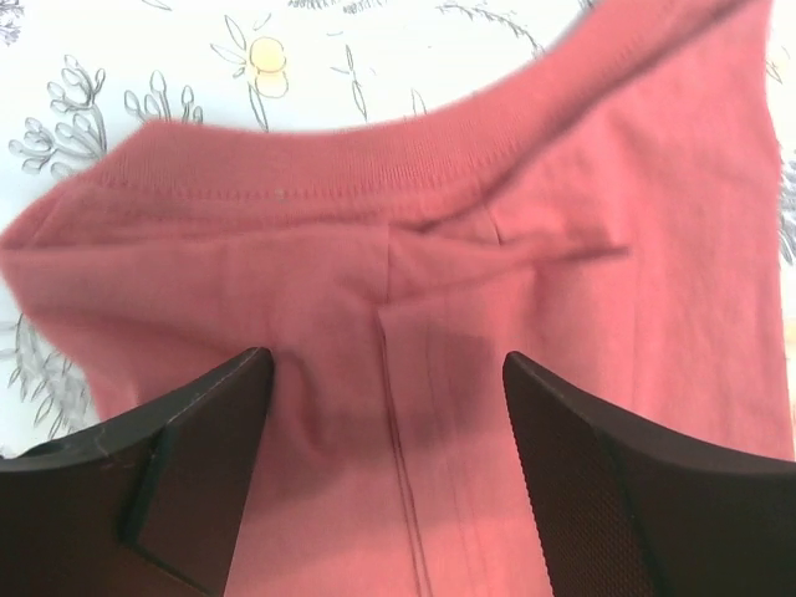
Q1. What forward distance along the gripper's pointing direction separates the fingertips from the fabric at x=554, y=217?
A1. 39 millimetres.

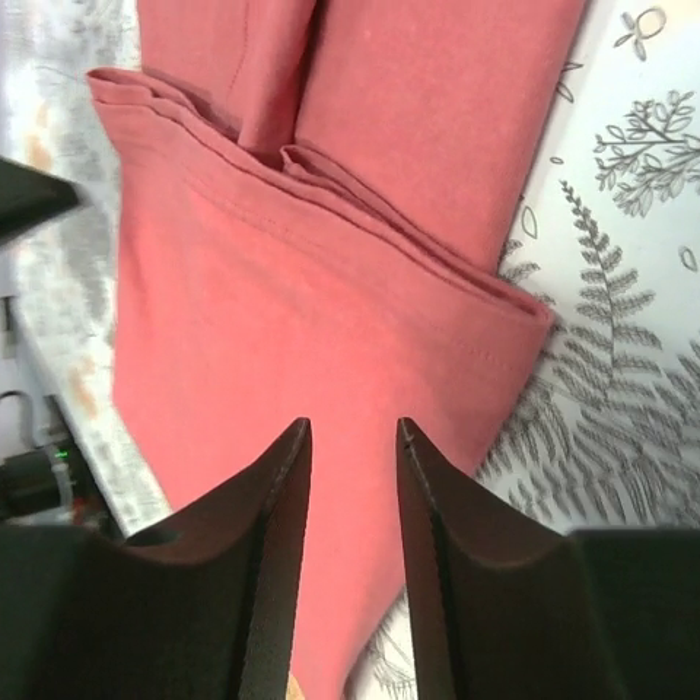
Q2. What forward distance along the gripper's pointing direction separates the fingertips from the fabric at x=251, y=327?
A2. 78 millimetres.

